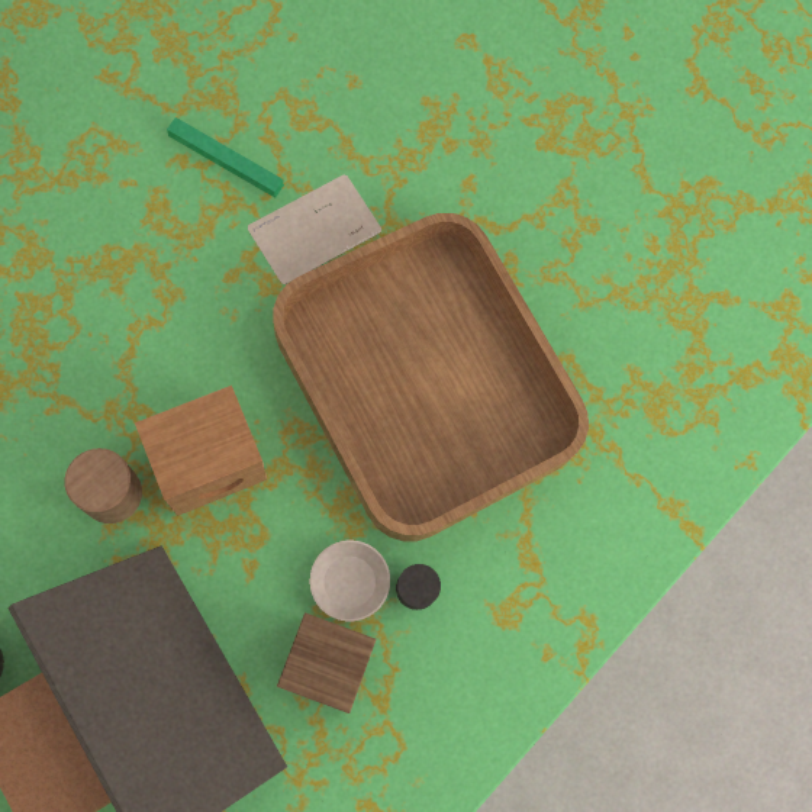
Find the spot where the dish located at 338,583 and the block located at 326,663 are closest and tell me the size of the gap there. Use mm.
About 5 mm.
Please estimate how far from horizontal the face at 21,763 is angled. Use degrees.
About 0 deg.
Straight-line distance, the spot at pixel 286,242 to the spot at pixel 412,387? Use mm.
About 144 mm.
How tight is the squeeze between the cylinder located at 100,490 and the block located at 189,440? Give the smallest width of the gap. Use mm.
About 15 mm.
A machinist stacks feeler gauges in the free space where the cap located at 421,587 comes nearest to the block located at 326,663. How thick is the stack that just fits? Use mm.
About 32 mm.
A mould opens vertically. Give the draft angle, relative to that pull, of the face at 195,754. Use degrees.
About 48 deg.
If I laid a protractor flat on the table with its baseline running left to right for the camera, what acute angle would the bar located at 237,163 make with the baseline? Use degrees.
About 31 deg.
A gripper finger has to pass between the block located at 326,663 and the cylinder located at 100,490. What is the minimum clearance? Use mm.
About 138 mm.
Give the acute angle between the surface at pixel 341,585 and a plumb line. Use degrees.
About 90 deg.
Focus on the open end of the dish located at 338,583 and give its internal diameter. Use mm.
About 51 mm.
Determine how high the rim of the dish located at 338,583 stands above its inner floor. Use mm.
About 11 mm.
